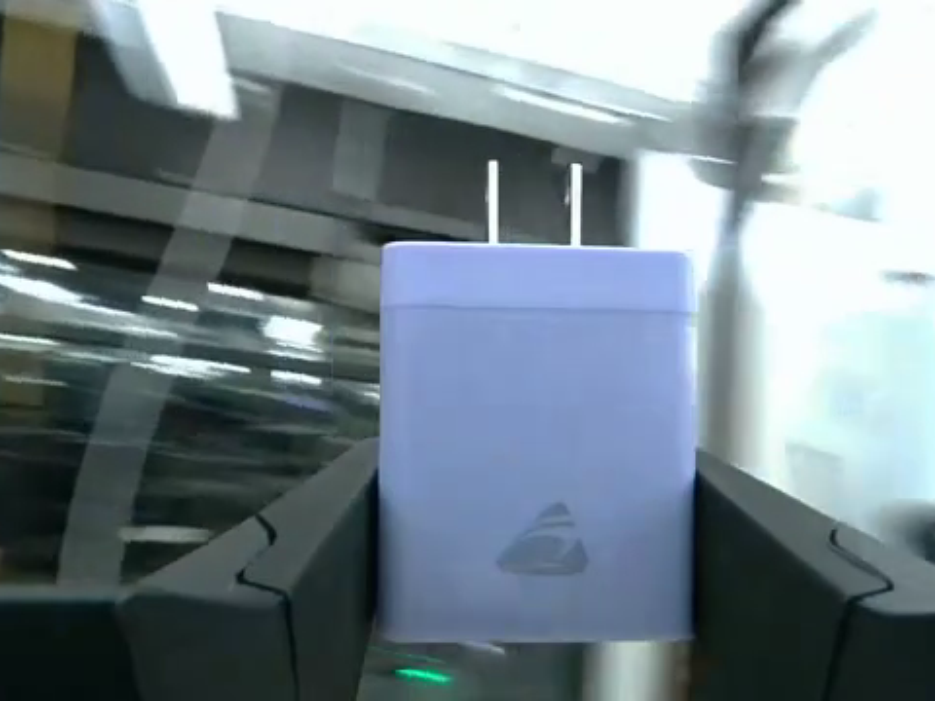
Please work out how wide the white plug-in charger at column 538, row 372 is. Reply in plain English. About 41 mm.
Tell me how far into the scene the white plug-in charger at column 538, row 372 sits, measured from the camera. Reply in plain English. About 82 mm from the camera.
